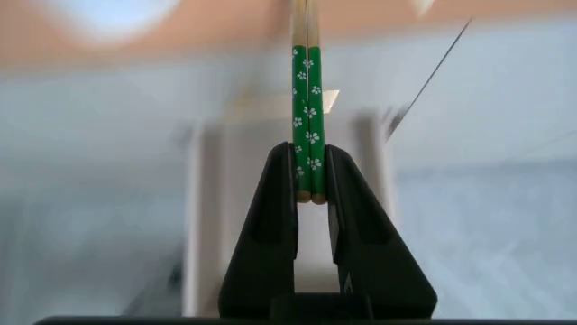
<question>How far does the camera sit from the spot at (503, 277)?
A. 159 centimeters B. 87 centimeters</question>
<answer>B.</answer>
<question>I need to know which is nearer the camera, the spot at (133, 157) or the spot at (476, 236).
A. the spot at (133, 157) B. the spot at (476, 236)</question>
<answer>A.</answer>
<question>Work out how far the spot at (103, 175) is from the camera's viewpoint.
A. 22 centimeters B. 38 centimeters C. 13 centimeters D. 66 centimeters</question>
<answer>D.</answer>
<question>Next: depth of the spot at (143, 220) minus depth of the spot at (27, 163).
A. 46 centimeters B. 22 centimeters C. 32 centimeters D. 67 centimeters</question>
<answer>A.</answer>
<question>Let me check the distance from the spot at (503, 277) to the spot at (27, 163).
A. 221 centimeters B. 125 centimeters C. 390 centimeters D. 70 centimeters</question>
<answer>B.</answer>
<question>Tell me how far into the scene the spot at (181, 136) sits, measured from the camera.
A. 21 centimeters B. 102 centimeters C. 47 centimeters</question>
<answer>C.</answer>
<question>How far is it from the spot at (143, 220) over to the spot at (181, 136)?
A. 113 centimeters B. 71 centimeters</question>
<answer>B.</answer>
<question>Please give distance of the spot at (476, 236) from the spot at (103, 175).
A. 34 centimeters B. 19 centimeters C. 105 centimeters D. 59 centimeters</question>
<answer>C.</answer>
